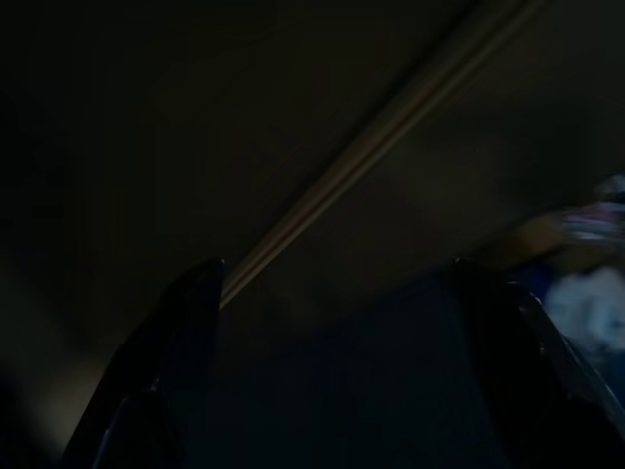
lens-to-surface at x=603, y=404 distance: 0.061 metres
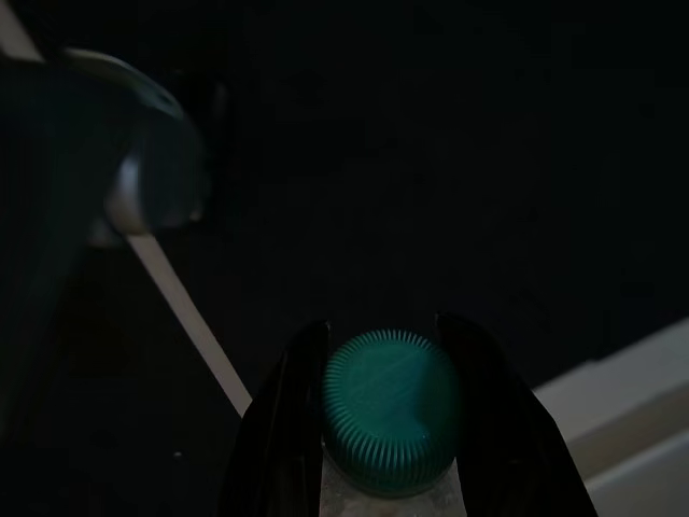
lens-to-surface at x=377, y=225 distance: 0.599 metres
